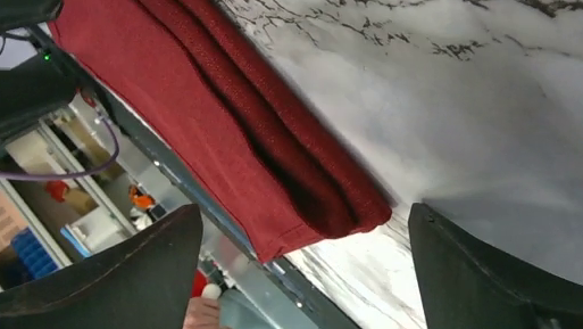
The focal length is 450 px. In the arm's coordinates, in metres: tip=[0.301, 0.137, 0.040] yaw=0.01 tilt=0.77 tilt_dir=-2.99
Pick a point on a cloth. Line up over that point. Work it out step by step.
Cloth: pixel (135, 22)
Going straight down, the gripper lands at: (345, 176)
Error right in the image ≈ -0.112 m
Error up in the image ≈ 0.010 m
Image right, in the arm's axes = (cos(yaw), sin(yaw)) = (cos(0.01), sin(0.01)) = (1.000, 0.010)
Image up, in the arm's axes = (-sin(yaw), cos(yaw)) = (-0.010, 1.000)
Move = error right × image right + error up × image up = -0.112 × (1.000, 0.010) + 0.010 × (-0.010, 1.000) = (-0.112, 0.009) m
New position = tip + move = (0.301, 0.137) + (-0.112, 0.009) = (0.189, 0.146) m
Length of the move = √((-0.112)² + 0.009²) = 0.112 m
Lined up already (within 0.02 m)? 0.112 ≥ 0.02, so no
